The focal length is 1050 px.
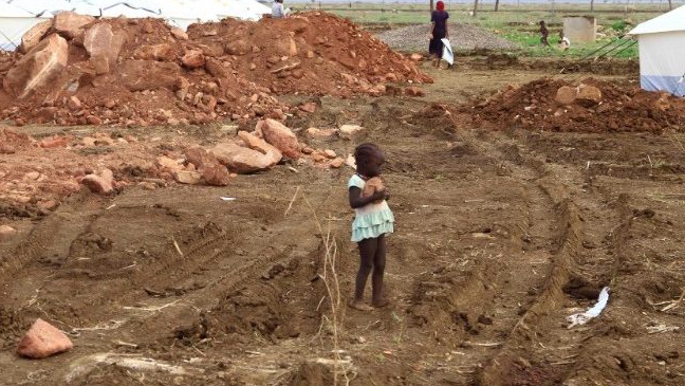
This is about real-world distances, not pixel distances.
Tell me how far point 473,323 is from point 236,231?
3.30m

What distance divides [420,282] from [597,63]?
78.3 feet

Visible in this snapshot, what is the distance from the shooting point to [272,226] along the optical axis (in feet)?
32.2

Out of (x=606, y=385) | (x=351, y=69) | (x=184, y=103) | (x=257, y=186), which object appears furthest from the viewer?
(x=351, y=69)

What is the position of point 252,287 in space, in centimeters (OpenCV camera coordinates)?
(-64, 66, 741)

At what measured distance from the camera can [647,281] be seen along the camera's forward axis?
299 inches

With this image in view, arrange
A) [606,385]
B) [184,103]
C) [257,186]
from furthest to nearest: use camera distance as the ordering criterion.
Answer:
[184,103], [257,186], [606,385]

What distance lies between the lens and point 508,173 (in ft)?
42.8

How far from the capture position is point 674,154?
14.4 m

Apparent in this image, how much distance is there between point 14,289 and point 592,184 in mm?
7143

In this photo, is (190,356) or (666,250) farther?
(666,250)

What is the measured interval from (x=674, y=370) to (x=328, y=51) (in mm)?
19598

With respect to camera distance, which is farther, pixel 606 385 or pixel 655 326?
pixel 655 326

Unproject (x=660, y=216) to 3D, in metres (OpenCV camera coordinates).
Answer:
(3.08, 0.22, 10.21)

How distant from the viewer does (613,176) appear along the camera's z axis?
13.0 metres

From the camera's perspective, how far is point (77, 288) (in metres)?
7.44

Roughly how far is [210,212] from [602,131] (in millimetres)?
8347

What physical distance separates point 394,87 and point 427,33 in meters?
18.5

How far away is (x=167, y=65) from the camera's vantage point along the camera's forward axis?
1859cm

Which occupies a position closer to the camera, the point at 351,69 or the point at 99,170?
the point at 99,170

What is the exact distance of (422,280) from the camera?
7.75 metres

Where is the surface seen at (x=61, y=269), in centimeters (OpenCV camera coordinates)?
(-214, 58, 799)

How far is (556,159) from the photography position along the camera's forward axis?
14308 mm
